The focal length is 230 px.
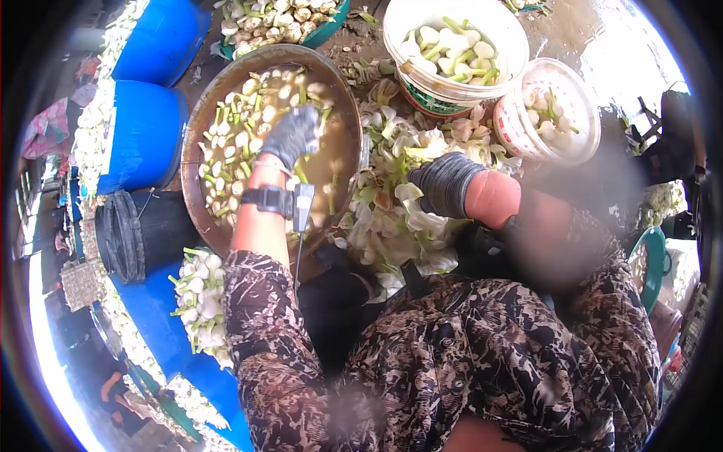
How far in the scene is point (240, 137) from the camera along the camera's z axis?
0.58 meters

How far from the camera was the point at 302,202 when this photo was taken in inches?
12.20

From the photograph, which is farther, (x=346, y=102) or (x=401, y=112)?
(x=401, y=112)

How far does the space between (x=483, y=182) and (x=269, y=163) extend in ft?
0.87

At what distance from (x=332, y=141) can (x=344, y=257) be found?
345 mm

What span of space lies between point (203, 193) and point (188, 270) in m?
0.27

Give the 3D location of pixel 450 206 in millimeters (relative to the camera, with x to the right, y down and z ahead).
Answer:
(109, -30, 273)

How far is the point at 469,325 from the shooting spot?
0.21 metres

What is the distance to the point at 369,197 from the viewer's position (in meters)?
0.60

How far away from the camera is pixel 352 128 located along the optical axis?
1.696 ft

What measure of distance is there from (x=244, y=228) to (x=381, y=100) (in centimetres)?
54.5

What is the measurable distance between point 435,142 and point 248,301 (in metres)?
0.48

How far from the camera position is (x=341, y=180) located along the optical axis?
0.55 meters

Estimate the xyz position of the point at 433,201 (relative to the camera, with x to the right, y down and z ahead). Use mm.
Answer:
(93, -38, 296)

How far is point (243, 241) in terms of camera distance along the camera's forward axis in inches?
10.38

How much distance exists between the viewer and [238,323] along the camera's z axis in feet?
0.76

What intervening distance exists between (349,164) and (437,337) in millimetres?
437

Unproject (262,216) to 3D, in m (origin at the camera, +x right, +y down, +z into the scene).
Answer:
(-0.127, -0.017, 0.273)

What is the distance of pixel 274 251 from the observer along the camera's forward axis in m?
0.30
